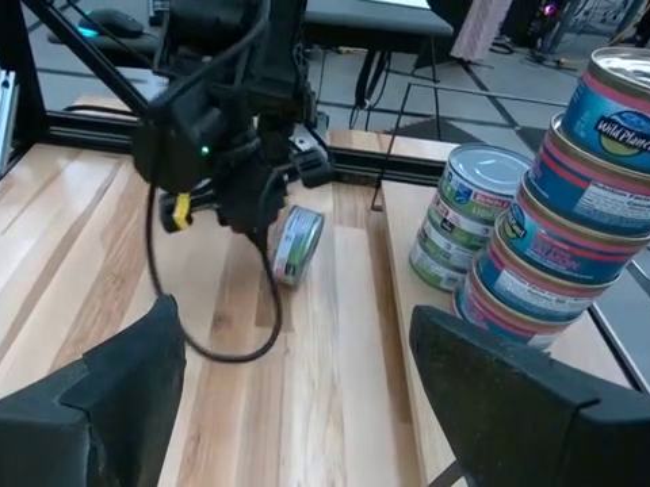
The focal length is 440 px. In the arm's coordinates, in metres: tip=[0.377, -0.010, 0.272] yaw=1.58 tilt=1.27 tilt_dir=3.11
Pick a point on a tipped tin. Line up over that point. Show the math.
Tipped tin: pixel (298, 244)
Where the gripper would land: below the picture
Gap right in the picture ≈ 0.049 m
Gap up in the picture ≈ 0.285 m
Picture right, in the arm's axes = (cos(yaw), sin(yaw)) = (cos(1.58), sin(1.58)) = (-0.009, 1.000)
Picture up, in the arm's axes = (-sin(yaw), cos(yaw)) = (-1.000, -0.009)
Move = gap right × picture right + gap up × picture up = 0.049 × (-0.009, 1.000) + 0.285 × (-1.000, -0.009) = (-0.285, 0.046) m
Goal = tip + move = (0.377, -0.010) + (-0.285, 0.046) = (0.092, 0.036) m
Distance to move = √((-0.285)² + 0.046²) = 0.289 m
Already lined up (within 0.02 m)? 0.289 ≥ 0.02, so no
